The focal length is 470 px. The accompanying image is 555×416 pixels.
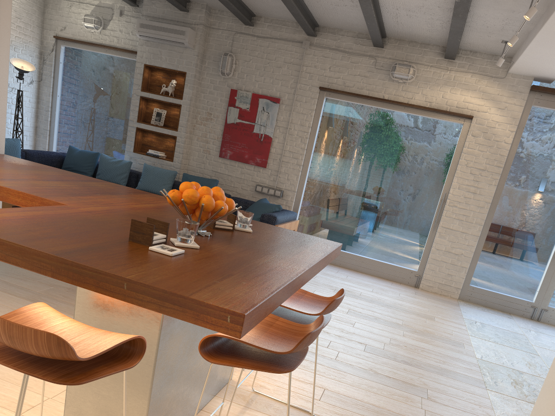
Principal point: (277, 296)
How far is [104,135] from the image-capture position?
24.8 feet

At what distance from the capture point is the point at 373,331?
4330mm

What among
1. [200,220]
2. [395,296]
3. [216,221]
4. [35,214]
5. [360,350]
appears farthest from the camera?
[395,296]

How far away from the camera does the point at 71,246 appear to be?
1.50 metres

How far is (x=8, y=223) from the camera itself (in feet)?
5.25

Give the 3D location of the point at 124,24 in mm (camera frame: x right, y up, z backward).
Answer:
(-2245, 3996, -6953)

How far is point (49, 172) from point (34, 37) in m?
5.79

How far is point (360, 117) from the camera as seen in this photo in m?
6.41

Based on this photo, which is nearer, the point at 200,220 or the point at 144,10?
the point at 200,220

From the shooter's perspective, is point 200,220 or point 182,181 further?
point 182,181

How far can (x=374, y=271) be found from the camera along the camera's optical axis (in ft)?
22.1

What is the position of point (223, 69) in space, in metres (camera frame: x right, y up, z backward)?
(-0.75, 3.14, -6.53)

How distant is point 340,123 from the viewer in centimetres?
650

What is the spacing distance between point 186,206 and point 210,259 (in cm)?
41

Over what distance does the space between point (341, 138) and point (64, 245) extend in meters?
5.64

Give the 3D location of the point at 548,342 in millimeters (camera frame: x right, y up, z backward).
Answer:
(3055, -526, -5332)

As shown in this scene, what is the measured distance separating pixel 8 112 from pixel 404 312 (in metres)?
6.55

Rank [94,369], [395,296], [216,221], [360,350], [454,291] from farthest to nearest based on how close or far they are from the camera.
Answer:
[454,291] > [395,296] > [360,350] > [216,221] > [94,369]

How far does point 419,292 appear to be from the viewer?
21.0 feet

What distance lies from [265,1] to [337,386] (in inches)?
196

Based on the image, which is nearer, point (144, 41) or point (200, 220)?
point (200, 220)

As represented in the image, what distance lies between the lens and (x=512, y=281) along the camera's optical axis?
6312 millimetres

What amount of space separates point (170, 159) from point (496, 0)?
4.69 meters
